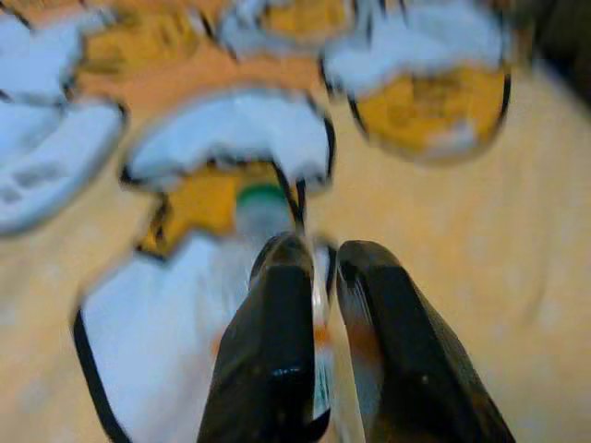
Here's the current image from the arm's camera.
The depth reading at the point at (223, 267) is 17.9 cm.
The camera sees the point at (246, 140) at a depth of 23.8 cm.
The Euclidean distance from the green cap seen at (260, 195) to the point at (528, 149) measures 16.8 cm.
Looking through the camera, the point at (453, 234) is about 19.4 cm away.
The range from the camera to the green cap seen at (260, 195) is 20.8 cm.
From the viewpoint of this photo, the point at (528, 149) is 23.2 cm away.
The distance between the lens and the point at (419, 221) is 19.9 cm.
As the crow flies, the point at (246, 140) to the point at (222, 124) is 2.5 cm.
